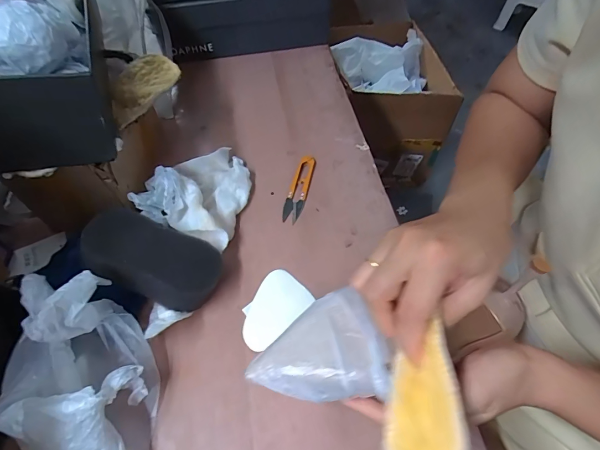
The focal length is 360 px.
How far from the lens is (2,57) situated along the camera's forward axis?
0.257 m

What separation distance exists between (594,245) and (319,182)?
28.1cm

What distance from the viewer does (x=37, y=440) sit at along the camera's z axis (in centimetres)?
26.3

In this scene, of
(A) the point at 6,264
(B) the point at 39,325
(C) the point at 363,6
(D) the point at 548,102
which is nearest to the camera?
(B) the point at 39,325

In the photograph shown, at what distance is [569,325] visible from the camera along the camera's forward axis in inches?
12.22

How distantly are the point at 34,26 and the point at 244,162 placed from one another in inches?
10.08

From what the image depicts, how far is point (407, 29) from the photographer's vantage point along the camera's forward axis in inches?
48.73

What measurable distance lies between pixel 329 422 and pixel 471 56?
200.0cm

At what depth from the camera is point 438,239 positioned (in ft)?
0.703

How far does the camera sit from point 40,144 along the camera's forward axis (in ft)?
1.030

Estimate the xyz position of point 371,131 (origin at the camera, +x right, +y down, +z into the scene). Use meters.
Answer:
(0.218, -0.285, 1.087)

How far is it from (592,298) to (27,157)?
0.473 meters

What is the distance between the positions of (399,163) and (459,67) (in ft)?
3.063

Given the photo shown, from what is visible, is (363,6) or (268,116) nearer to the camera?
(268,116)

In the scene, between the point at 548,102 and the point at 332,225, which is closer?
the point at 548,102

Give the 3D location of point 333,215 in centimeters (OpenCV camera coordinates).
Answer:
(4.0, -1.2, 43.0)

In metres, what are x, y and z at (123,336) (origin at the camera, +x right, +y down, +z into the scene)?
(-0.169, 0.107, 0.343)

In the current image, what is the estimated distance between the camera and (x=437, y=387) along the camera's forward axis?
0.691 feet

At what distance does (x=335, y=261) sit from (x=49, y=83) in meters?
0.301

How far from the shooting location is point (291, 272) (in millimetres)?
391

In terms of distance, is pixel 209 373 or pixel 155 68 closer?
pixel 209 373

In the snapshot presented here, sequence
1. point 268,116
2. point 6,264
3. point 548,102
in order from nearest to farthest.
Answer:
point 548,102, point 6,264, point 268,116

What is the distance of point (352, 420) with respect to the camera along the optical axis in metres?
0.300
